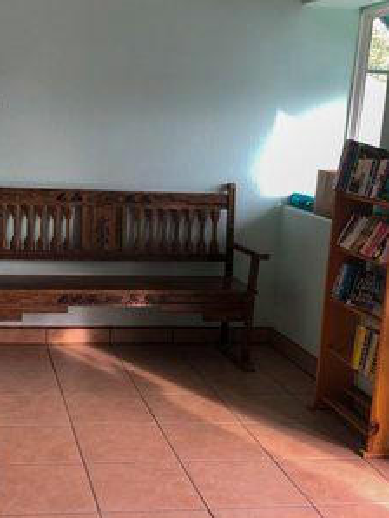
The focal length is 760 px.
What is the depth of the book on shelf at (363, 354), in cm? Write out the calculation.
Edges: (369, 326), (362, 375)
True size: about 22.4 cm
Size in pixels = sqrt((369 - 362)^2 + (375 - 326)^2) = 49 px
Depth = focal length * true size / size in pixels = 760 * 22.4 / 49 = 347.4 cm
